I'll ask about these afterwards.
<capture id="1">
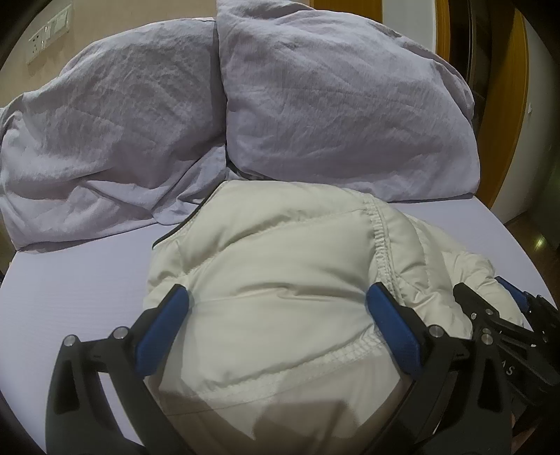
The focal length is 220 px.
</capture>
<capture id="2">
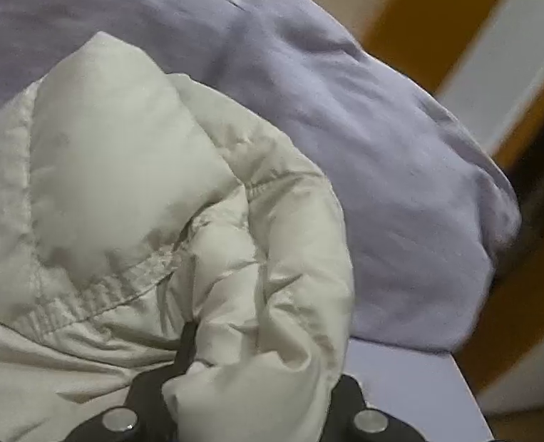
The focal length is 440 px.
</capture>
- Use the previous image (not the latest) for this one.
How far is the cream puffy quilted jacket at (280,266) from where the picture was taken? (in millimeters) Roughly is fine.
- Around 103 millimeters
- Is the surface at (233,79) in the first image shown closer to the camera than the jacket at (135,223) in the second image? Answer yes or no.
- No
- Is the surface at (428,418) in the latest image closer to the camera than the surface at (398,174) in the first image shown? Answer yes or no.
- No
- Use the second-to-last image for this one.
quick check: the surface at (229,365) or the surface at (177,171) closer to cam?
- The surface at (229,365)
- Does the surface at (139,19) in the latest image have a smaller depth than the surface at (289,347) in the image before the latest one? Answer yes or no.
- No
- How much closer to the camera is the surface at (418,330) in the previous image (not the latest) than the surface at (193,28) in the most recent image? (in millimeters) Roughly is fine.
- 344 millimeters
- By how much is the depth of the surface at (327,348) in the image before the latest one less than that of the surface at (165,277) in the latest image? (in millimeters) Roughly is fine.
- 32 millimeters
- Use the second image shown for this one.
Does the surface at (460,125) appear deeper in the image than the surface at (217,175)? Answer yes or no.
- Yes
